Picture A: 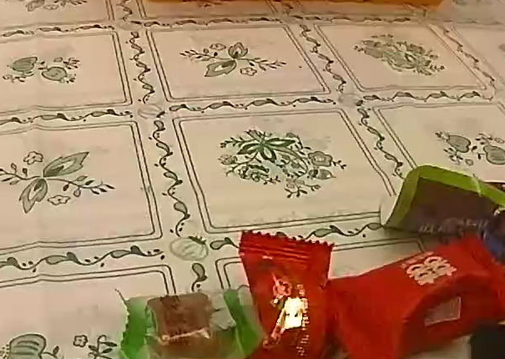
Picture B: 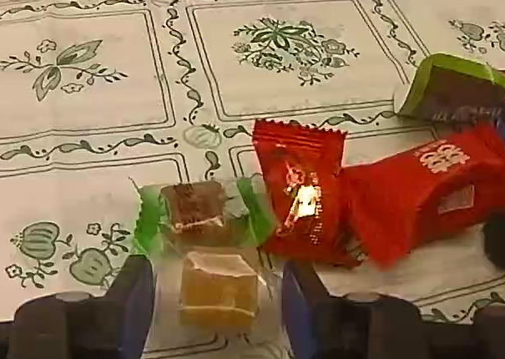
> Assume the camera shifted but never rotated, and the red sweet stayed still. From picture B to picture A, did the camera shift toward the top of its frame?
yes
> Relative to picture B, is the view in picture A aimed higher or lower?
higher
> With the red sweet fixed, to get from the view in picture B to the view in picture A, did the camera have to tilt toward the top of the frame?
yes
